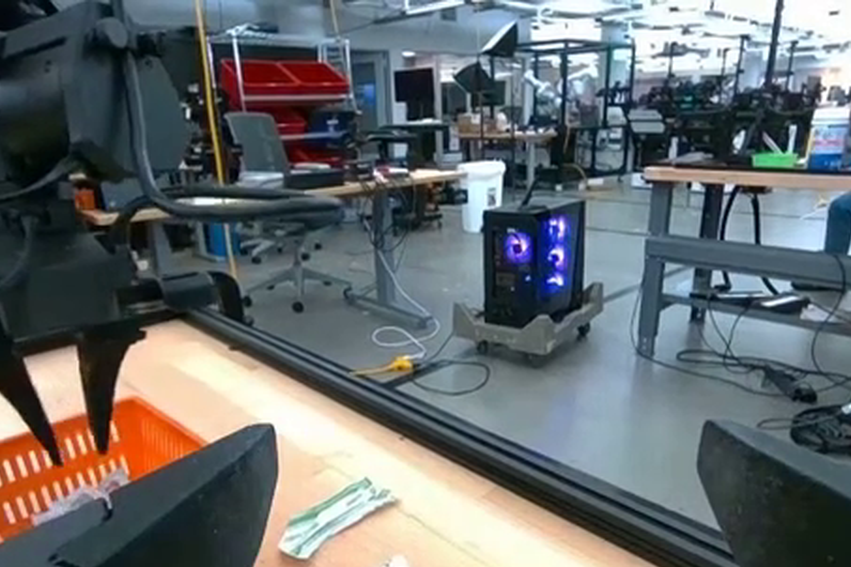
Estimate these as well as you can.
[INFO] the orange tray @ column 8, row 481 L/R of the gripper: Left
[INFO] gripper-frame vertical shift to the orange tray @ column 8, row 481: 5.9in down
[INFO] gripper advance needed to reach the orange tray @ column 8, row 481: 8.3in
